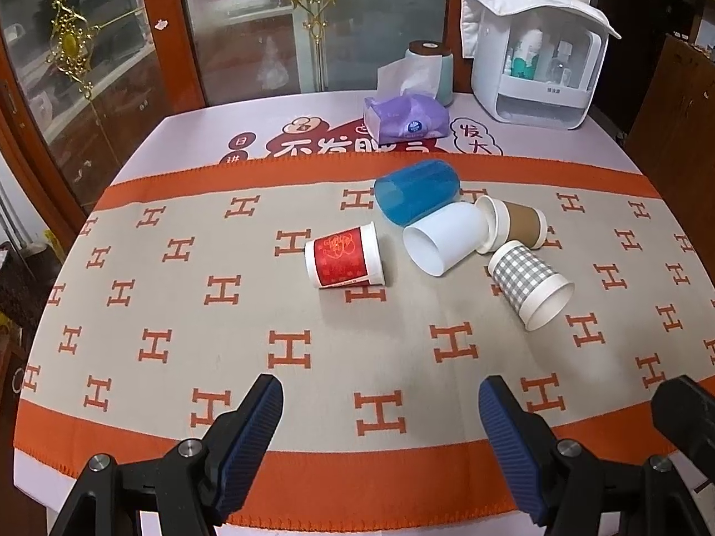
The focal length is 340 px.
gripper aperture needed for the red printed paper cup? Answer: 8.1 cm
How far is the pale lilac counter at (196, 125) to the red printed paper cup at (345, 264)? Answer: 62.1 cm
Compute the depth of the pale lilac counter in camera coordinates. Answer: 66.5 cm
